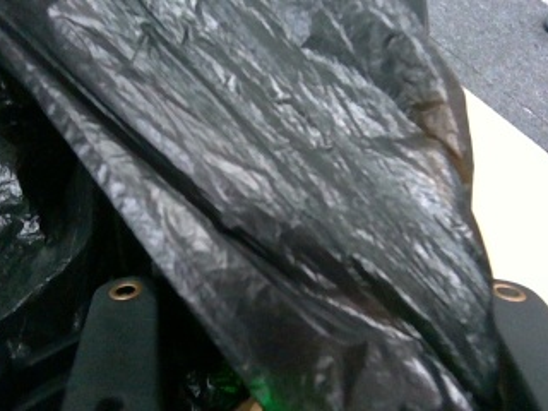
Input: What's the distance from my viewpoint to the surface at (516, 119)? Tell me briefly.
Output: It's roughly 1.157 m from the lens.
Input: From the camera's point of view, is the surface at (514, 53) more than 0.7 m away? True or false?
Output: True
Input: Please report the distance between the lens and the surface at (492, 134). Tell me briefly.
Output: Roughly 0.398 m from the viewpoint.
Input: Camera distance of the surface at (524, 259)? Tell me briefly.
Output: That's 0.355 m.
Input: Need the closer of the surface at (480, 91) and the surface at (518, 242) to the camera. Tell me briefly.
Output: The surface at (518, 242) is closest.
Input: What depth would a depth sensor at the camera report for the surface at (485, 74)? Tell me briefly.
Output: Close to 1.204 m.
